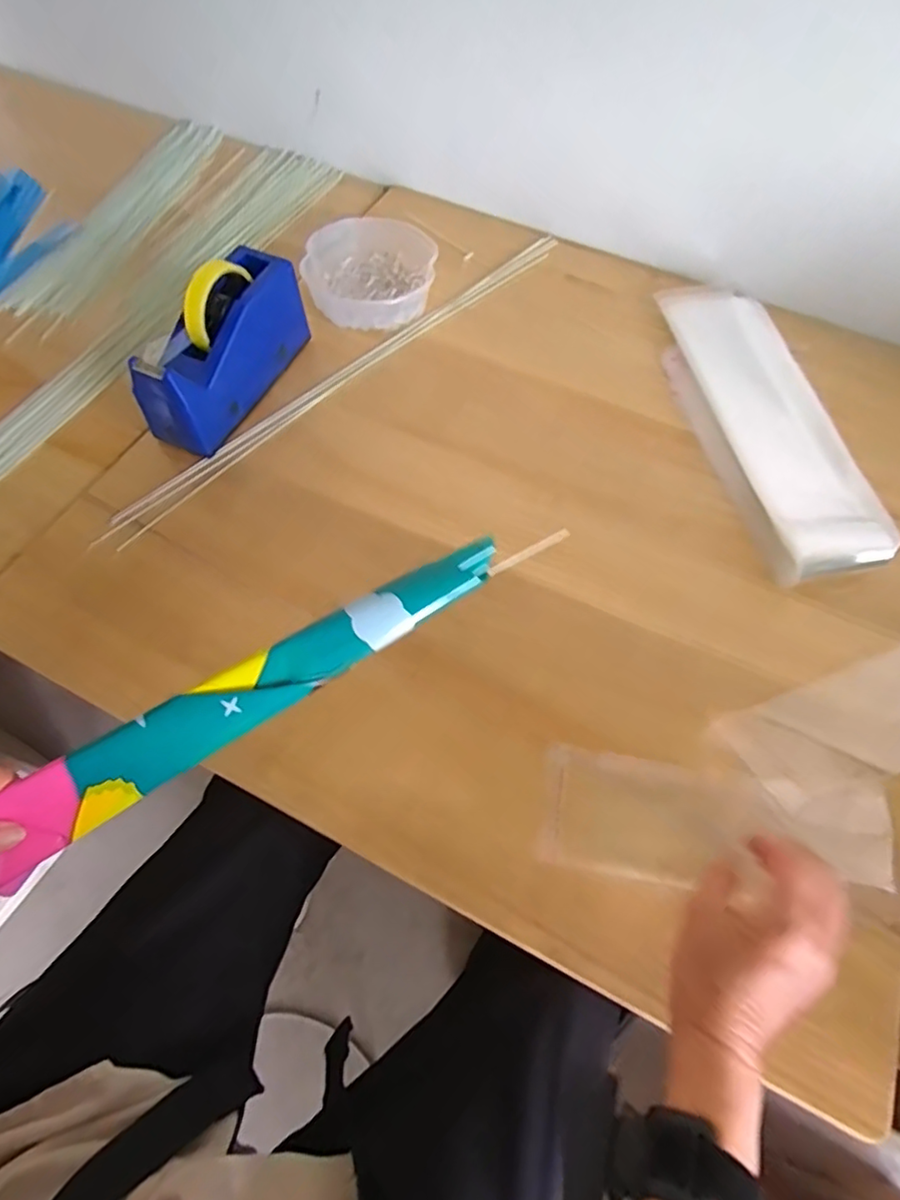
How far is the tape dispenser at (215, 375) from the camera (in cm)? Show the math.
Endpoints: (295, 274), (148, 429)
Actual span ≈ 21.4 cm
Apparent span = √((295 - 148)² + (429 - 274)²) = 214 px
Focal length ≈ 590 px
Depth = focal length × actual span / apparent span = 590 × 21.4 / 214 = 59.0 cm
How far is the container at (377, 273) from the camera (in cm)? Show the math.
Endpoints: (299, 270), (435, 270)
Actual span ≈ 16.3 cm
Apparent span = 435 - 299 = 136 px
Depth = focal length × actual span / apparent span = 590 × 16.3 / 136 = 70.7 cm
